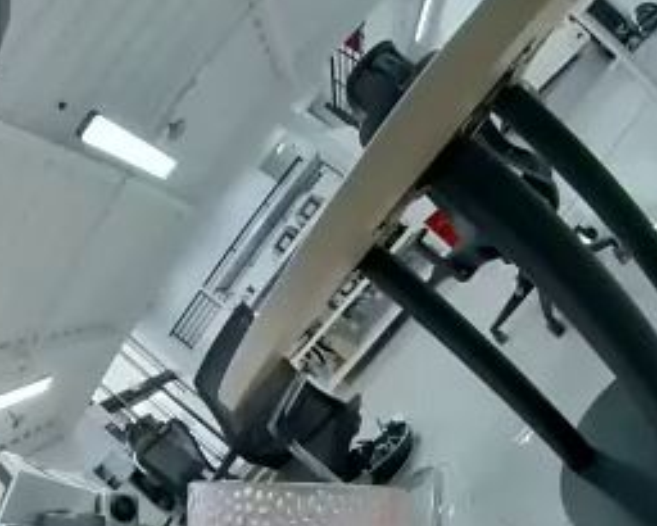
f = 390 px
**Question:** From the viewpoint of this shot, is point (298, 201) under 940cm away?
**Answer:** yes

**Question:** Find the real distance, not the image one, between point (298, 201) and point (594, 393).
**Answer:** about 371.2cm

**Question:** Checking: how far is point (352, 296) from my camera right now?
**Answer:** about 423.1cm

